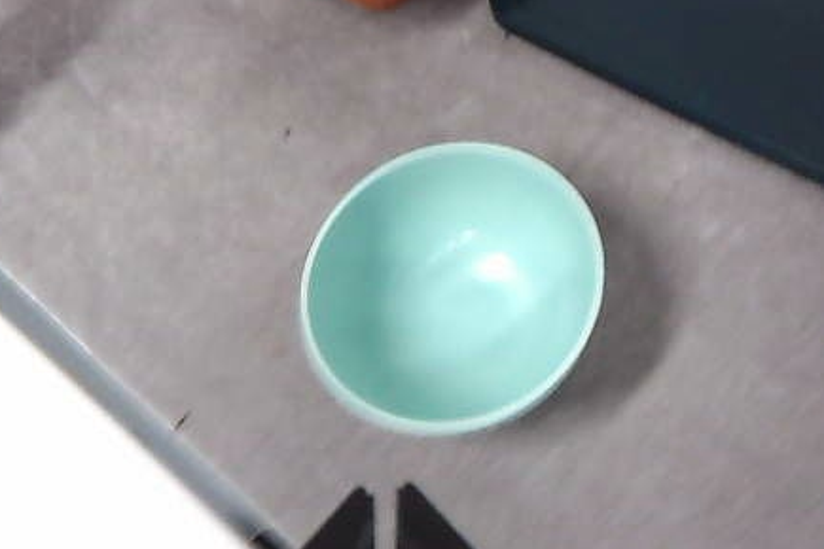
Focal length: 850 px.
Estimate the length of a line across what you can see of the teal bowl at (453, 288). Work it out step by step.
Real span: about 12.3 cm
Edge pixels: (300, 288), (603, 288)
Apparent span = 603 - 300 = 303 px
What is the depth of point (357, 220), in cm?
37.2
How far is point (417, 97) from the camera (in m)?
0.433
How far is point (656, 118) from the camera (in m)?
0.390
